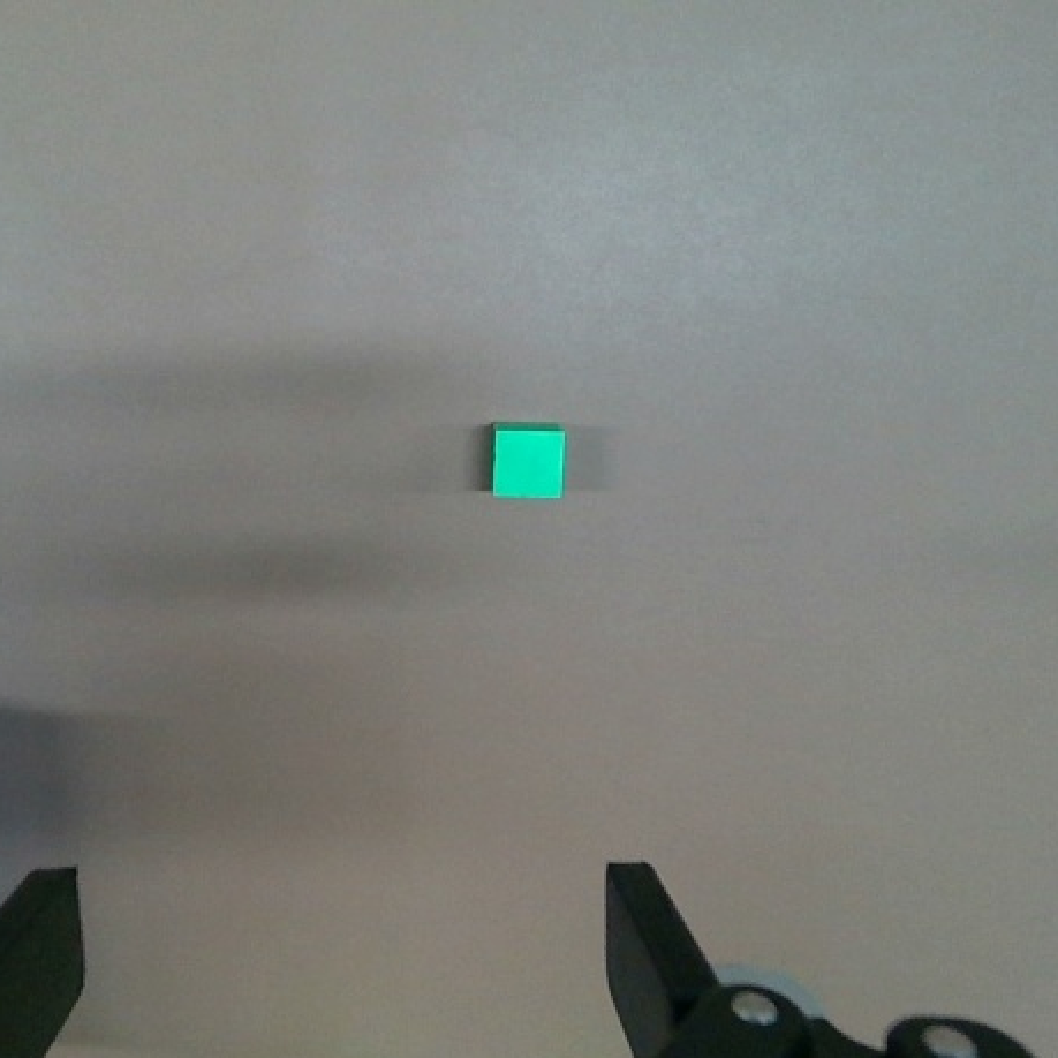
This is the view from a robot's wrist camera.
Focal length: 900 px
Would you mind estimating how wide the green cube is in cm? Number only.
3.5
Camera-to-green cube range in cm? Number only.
46.0
